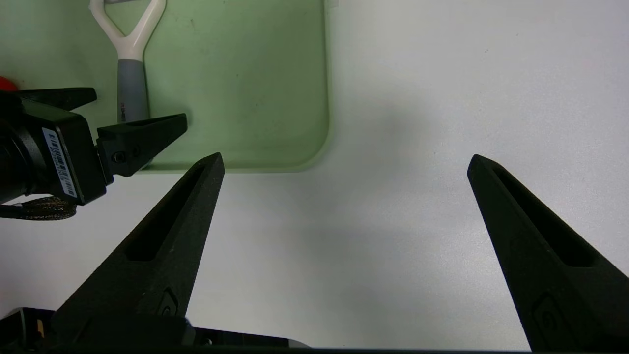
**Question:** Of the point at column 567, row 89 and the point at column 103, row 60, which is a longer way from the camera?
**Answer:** the point at column 103, row 60

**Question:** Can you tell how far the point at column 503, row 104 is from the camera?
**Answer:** approx. 7.9 inches

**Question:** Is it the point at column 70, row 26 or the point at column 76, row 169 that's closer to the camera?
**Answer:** the point at column 76, row 169

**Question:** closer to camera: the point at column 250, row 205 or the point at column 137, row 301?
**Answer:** the point at column 137, row 301

